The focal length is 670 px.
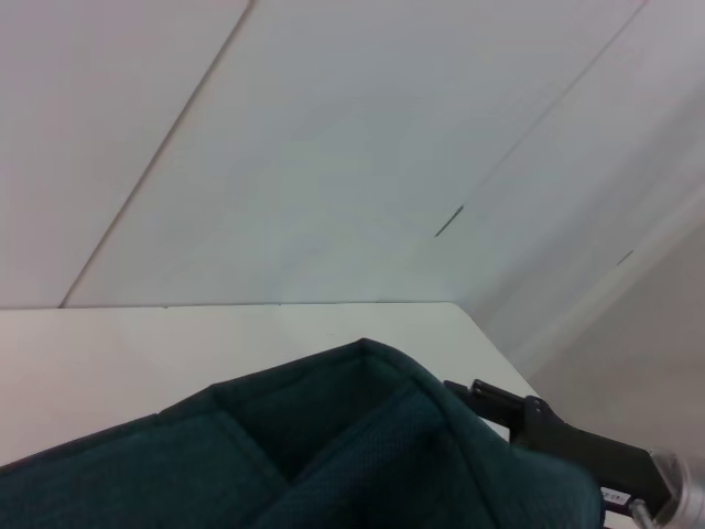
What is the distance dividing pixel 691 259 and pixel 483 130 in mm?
1248

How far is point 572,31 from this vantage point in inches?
22.30

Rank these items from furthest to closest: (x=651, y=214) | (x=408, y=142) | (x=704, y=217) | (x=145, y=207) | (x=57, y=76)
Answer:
(x=704, y=217)
(x=651, y=214)
(x=408, y=142)
(x=145, y=207)
(x=57, y=76)

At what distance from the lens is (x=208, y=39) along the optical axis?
0.355 meters

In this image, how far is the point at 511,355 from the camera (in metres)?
1.449

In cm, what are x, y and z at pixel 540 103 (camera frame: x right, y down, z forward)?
(18.2, -15.4, 63.0)

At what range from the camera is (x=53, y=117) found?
33.6 centimetres

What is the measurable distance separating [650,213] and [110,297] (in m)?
1.024

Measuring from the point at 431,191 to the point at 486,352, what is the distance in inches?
12.63

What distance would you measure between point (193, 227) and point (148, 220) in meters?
0.039

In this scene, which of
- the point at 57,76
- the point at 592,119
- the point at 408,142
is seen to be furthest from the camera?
the point at 592,119

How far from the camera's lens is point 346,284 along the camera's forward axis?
2.249ft

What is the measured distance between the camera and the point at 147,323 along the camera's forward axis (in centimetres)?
49.3

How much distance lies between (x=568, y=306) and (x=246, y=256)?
40.79 inches

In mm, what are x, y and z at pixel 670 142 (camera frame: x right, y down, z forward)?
(460, -178, 961)

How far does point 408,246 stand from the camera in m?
0.701

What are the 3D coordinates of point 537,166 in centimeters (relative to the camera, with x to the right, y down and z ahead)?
(21.0, -11.1, 74.0)

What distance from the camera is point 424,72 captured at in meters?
0.488

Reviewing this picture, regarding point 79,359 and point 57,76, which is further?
point 79,359

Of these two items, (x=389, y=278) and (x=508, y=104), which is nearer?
(x=508, y=104)

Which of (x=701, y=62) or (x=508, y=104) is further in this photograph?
(x=701, y=62)

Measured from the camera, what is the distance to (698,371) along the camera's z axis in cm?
161.4

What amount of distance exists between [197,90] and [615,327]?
1568 millimetres
